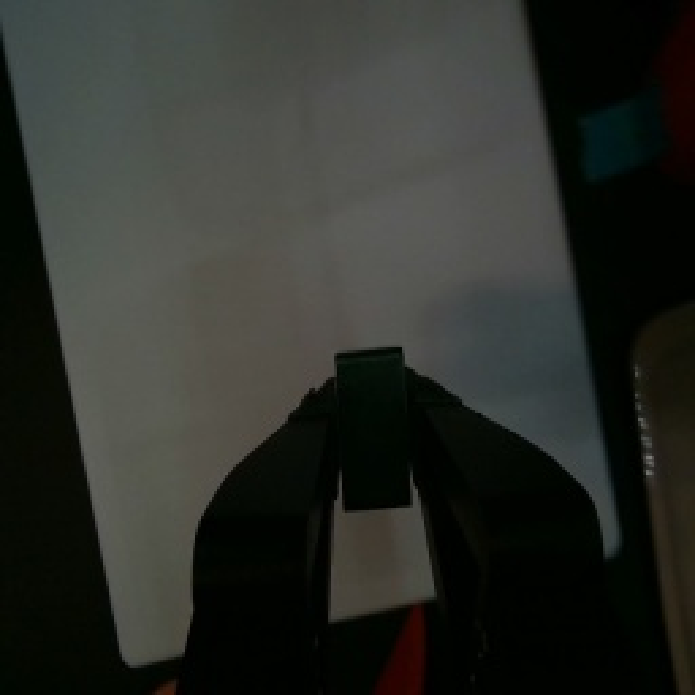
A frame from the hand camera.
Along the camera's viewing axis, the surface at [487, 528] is 7.4 cm out.
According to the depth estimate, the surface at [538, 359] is 22.0 cm from the camera.
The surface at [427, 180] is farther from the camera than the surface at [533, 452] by 13.5 cm.
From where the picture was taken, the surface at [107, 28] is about 24.4 cm away.
